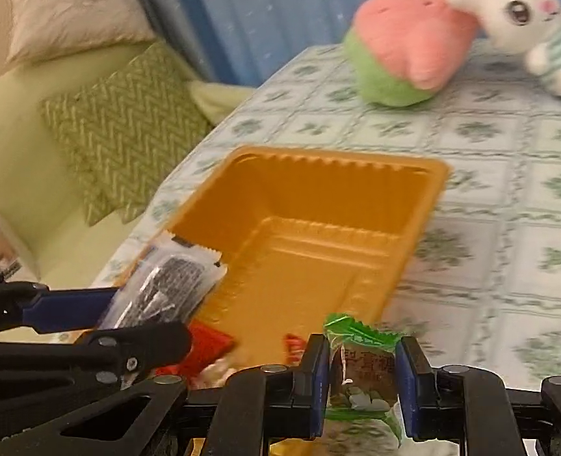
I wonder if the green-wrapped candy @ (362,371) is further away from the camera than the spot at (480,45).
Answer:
no
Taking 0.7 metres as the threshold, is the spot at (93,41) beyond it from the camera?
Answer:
yes
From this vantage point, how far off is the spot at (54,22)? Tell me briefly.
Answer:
The spot at (54,22) sits 1.188 metres from the camera.
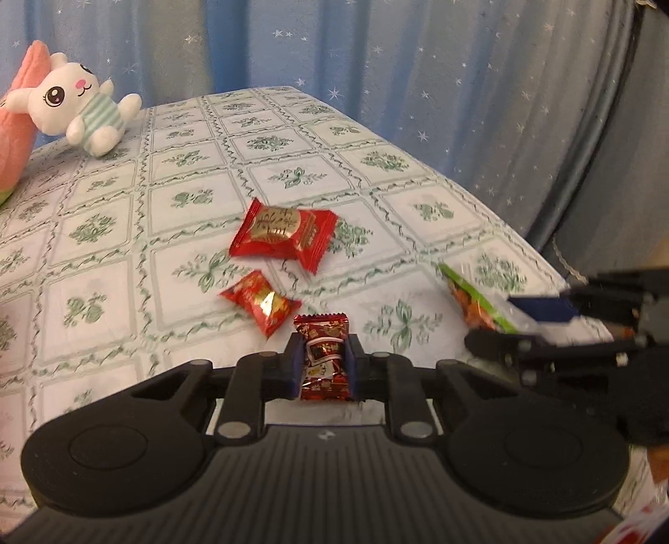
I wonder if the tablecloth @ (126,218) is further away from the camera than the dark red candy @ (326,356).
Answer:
yes
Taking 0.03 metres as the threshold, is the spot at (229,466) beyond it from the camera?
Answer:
yes
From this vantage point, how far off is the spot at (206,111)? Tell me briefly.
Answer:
The spot at (206,111) sits 0.431 metres from the camera.
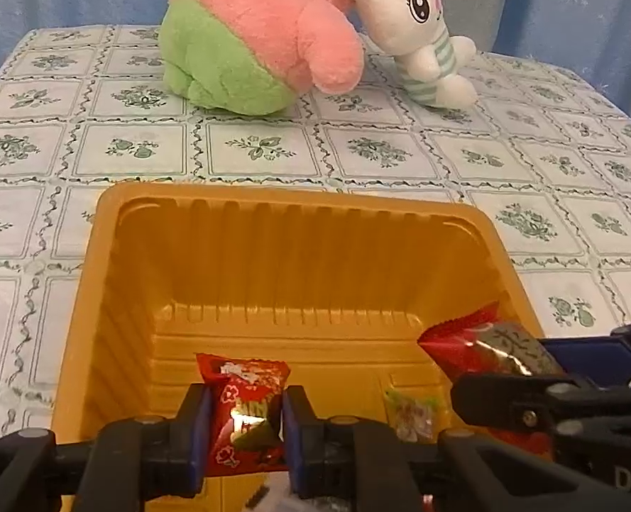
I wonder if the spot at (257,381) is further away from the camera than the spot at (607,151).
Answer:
no
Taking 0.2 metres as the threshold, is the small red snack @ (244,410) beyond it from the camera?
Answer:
no
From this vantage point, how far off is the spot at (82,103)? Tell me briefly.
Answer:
The spot at (82,103) sits 0.426 metres from the camera.
